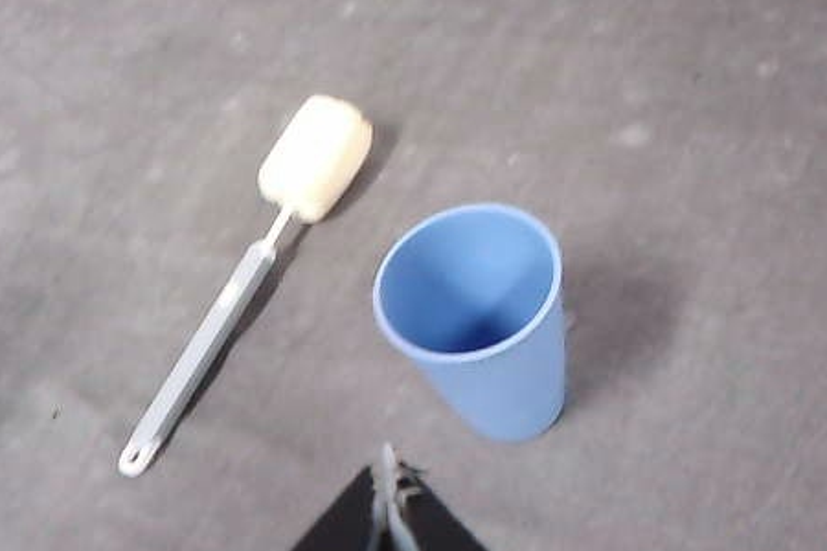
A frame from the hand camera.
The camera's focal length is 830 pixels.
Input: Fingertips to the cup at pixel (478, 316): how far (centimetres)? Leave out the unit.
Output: 30.2
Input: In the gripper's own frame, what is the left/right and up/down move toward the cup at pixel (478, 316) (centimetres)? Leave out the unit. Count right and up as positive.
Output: 4.8, -7.8
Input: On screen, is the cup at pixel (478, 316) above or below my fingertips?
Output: above
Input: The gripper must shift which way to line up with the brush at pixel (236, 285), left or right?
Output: left
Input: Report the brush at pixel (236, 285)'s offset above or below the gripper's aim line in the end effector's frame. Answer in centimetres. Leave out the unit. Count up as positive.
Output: -9.3
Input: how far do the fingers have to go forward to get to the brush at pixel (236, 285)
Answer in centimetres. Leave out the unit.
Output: 38.5
